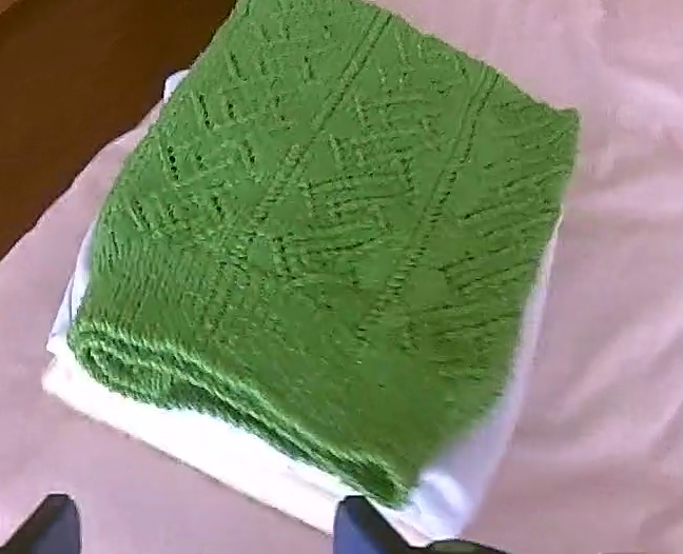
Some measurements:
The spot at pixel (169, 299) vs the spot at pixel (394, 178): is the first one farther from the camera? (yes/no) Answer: No.
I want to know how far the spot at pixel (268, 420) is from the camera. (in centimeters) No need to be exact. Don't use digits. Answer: Thirty-one centimetres.
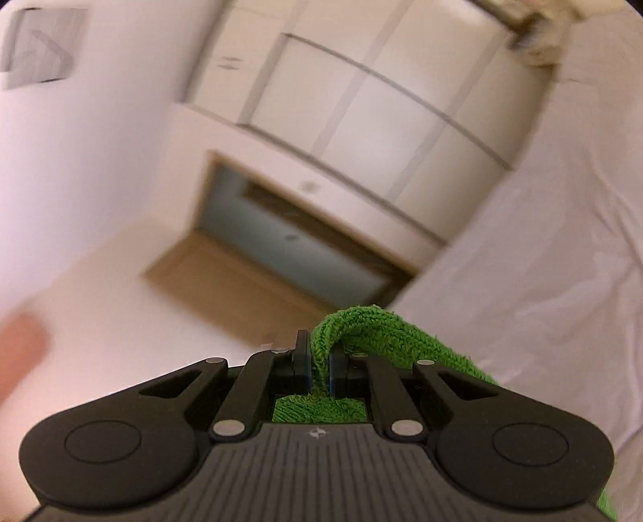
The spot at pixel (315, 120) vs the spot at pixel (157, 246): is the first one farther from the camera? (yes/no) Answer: No.
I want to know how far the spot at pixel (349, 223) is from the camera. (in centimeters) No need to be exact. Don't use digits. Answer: Two hundred twenty-two centimetres.
